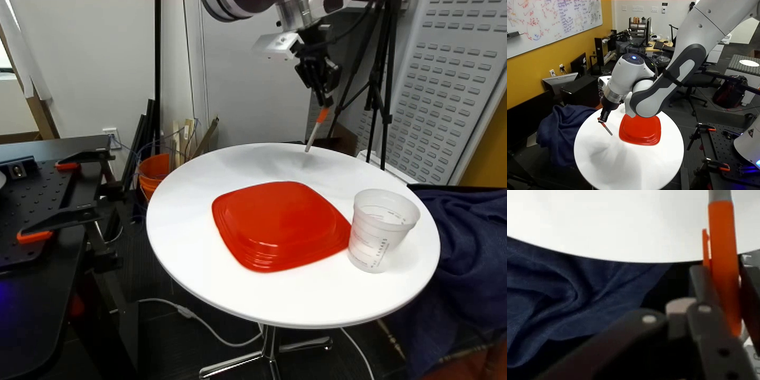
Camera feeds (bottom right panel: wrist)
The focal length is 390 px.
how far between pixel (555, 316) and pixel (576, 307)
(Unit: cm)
4 cm

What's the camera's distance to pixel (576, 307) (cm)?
64 cm

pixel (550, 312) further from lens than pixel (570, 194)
yes

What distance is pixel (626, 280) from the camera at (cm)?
63 cm

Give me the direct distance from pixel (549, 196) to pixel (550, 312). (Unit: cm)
29 cm

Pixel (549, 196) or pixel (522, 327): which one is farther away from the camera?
pixel (522, 327)

